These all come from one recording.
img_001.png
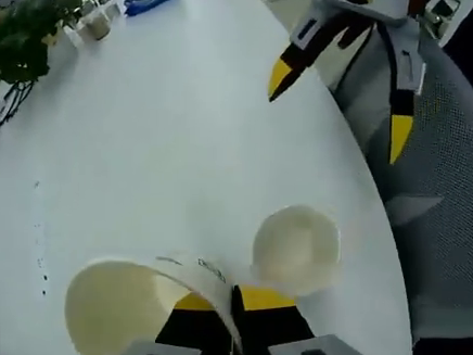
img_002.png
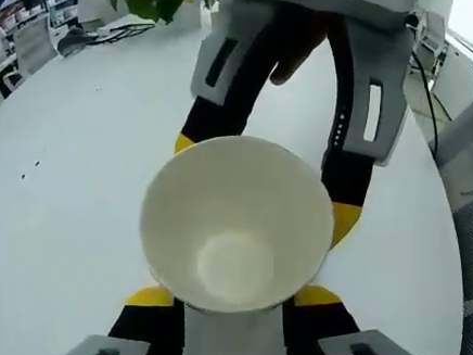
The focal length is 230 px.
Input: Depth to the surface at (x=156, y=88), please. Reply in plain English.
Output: The camera is separated from the surface at (x=156, y=88) by 356 mm.
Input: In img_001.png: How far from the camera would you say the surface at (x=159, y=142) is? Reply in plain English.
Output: The surface at (x=159, y=142) is at a depth of 343 mm.
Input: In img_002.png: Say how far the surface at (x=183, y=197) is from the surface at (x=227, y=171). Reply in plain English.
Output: The distance from the surface at (x=183, y=197) to the surface at (x=227, y=171) is 22 mm.
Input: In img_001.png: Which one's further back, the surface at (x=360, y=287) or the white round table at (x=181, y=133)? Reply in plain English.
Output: Comparing the white round table at (x=181, y=133) and the surface at (x=360, y=287), the more distant object is the white round table at (x=181, y=133).
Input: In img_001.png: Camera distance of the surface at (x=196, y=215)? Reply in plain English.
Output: Looking through the camera, the surface at (x=196, y=215) is about 303 mm away.
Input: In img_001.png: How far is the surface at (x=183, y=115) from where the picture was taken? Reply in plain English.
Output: Along the camera's viewing axis, the surface at (x=183, y=115) is 352 mm out.
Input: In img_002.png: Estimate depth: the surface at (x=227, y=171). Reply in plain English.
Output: The camera sees the surface at (x=227, y=171) at a depth of 101 mm.
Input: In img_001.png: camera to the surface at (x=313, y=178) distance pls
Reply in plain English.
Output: The estimated depth of the surface at (x=313, y=178) from the camera is 300 mm.
